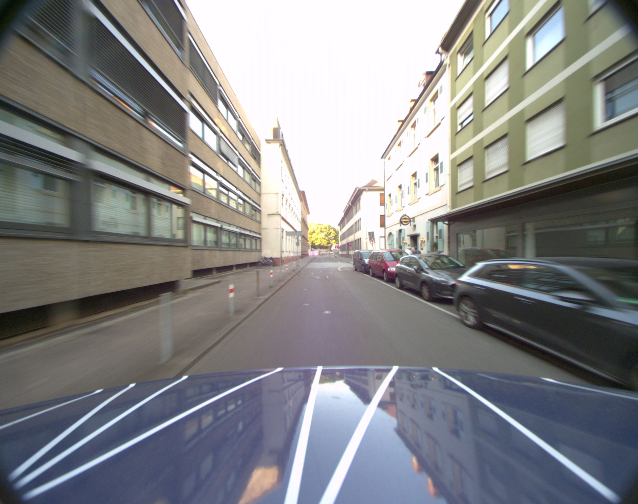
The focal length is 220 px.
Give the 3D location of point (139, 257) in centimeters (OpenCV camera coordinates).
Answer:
(-453, 7, 561)

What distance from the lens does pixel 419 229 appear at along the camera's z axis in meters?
15.7

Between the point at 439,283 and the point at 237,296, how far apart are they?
688 cm

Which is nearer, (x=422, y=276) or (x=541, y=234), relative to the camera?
(x=422, y=276)

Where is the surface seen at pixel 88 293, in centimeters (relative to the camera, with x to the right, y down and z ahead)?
(-454, 77, 438)

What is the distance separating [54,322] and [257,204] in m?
20.2

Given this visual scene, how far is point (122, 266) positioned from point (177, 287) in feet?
8.62

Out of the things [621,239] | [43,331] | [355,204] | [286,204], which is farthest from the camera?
[355,204]

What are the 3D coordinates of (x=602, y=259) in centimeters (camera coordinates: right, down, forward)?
(1217, 19, 966)

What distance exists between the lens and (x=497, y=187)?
28.7 feet

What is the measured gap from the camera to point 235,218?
17.3 m

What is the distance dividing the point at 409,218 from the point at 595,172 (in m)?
11.8

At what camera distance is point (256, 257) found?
890 inches

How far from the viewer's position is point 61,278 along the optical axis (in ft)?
12.9

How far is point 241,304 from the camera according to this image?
7.25m

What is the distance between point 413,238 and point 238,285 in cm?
1283

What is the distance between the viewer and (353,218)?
46906mm

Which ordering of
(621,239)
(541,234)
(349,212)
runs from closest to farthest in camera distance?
(621,239) < (541,234) < (349,212)

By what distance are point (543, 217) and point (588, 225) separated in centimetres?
613

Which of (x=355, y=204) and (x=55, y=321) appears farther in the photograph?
(x=355, y=204)

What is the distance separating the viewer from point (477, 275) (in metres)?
4.54

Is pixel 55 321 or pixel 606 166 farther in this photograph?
pixel 606 166

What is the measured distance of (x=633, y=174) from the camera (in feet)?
14.6
